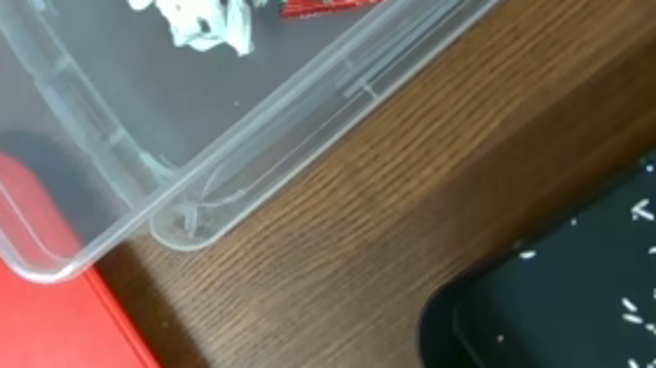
(1) Find the depth of the surface at (394, 174). (Unit: millimetres) Tell me briefly.
Solution: It's about 327 mm away.
(2) Report the point-to-point distance between the surface at (394, 174) and the surface at (399, 298). (Unit: millimetres) Tell me briefly.
Solution: Roughly 53 mm.
(3) What depth would a depth sensor at the camera report for the surface at (399, 298), in millimetres? Tell me briefly.
Solution: The camera is 330 mm from the surface at (399, 298).
(4) Which object has the greater depth, the surface at (97, 350) or the surface at (465, 108)? Tell me briefly.
Solution: It would be the surface at (97, 350).
(5) Can you tell how far the surface at (612, 209) is from the camera, in millimetres? Tell me briefly.
Solution: It's about 303 mm away.
(6) depth from camera for the surface at (525, 50)
(Unit: millimetres) Tell me briefly.
Solution: That's 310 mm.
